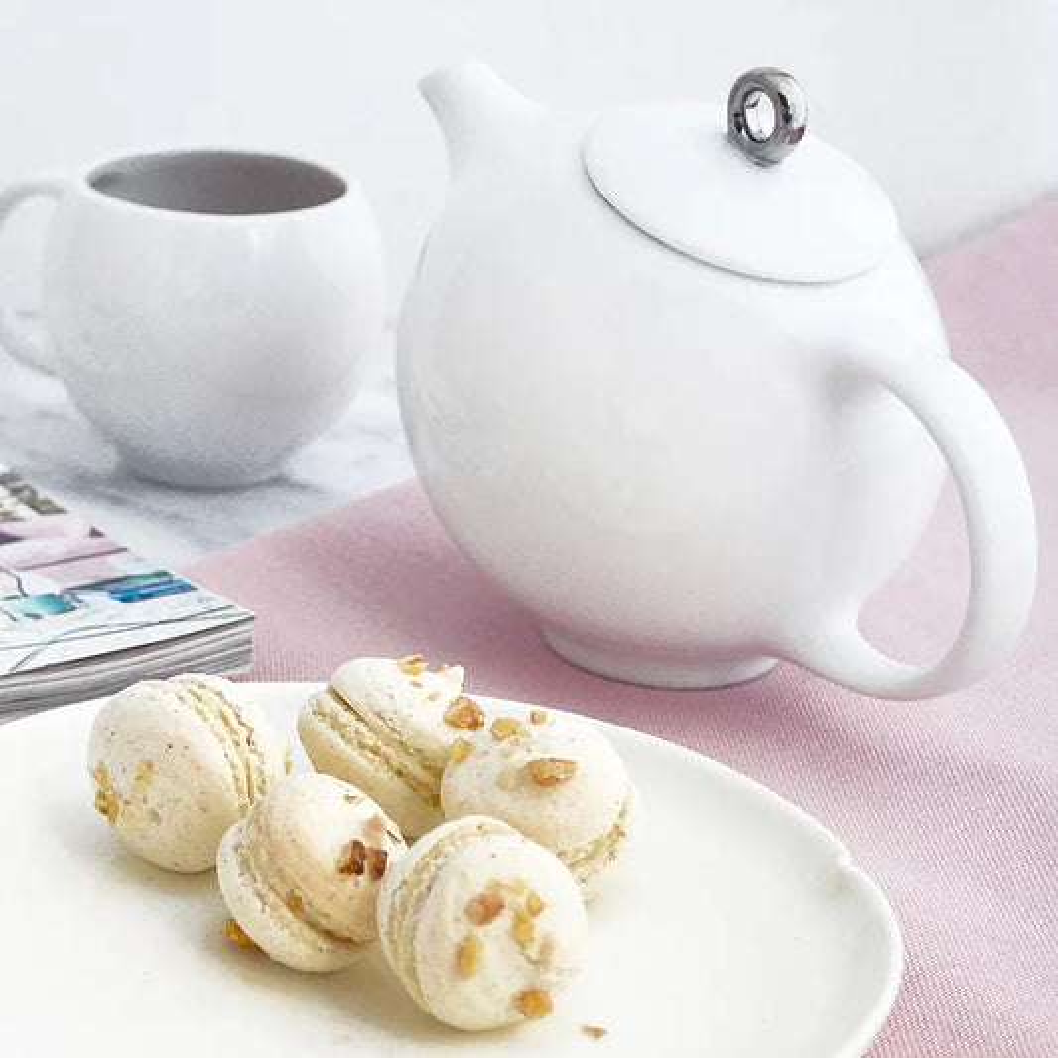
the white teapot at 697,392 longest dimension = 21.2 centimeters
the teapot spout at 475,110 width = 3.1 centimeters
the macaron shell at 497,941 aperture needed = 4.3 centimeters
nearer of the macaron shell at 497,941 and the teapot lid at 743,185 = the macaron shell
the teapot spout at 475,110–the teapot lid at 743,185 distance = 9.0 centimeters
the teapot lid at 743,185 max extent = 8.4 centimeters
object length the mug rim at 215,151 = 8.8 centimeters
